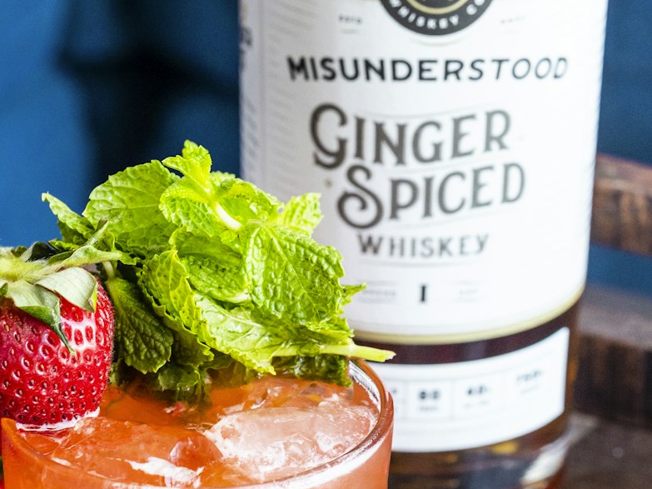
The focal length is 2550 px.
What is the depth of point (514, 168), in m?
0.66
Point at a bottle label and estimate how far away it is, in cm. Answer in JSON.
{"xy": [431, 127], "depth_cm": 64.5}
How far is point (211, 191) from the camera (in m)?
0.54
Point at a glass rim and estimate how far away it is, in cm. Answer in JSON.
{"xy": [245, 487], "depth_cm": 51.8}
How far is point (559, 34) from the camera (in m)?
0.64
